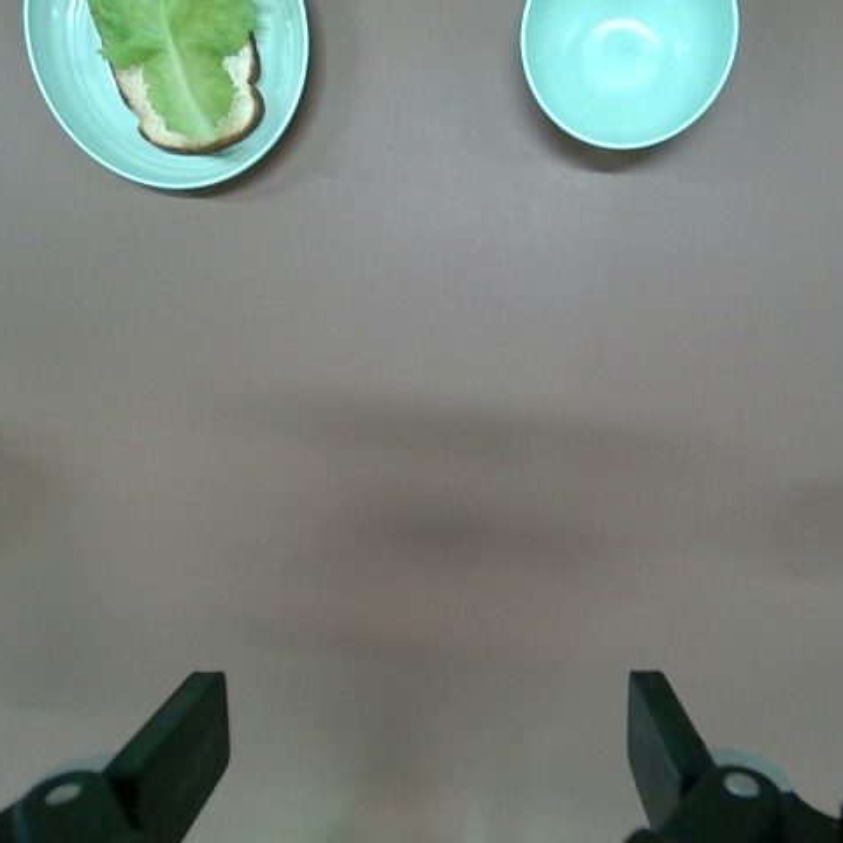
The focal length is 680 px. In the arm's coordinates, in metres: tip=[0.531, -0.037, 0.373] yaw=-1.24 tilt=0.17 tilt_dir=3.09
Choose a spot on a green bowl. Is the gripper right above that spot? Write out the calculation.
Green bowl: pixel (620, 71)
Going straight down, the gripper lands at: (490, 388)
Error right in the picture ≈ 0.093 m
Error up in the picture ≈ 0.223 m
Picture right, in the arm's axes = (cos(yaw), sin(yaw)) = (cos(-1.24), sin(-1.24)) = (0.325, -0.946)
Picture up, in the arm's axes = (-sin(yaw), cos(yaw)) = (0.946, 0.325)
Move = error right * picture right + error up * picture up = 0.093 * (0.325, -0.946) + 0.223 * (0.946, 0.325) = (0.241, -0.016) m
Target = tip + move = (0.531, -0.037) + (0.241, -0.016) = (0.772, -0.053) m
Distance to move = sqrt(0.241^2 + (-0.016)^2) = 0.242 m
Lined up (within 0.02 m)? 0.242 >= 0.02, so no
